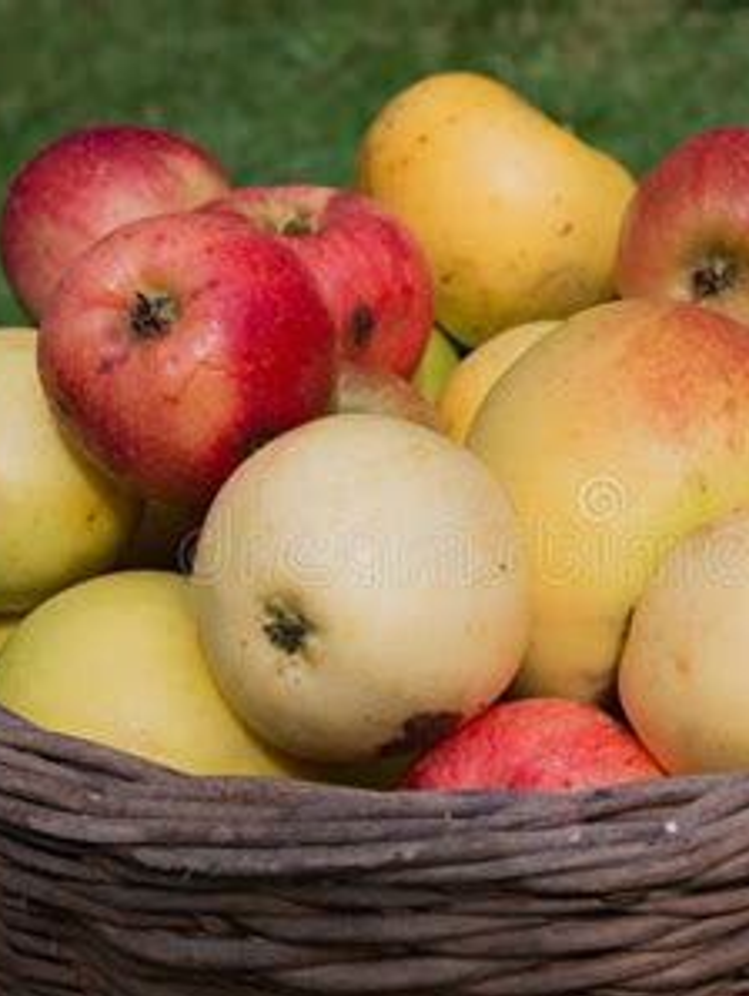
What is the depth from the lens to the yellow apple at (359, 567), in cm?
66.3
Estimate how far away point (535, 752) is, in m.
0.671
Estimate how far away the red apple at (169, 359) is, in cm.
70.7
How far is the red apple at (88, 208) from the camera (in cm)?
80.1
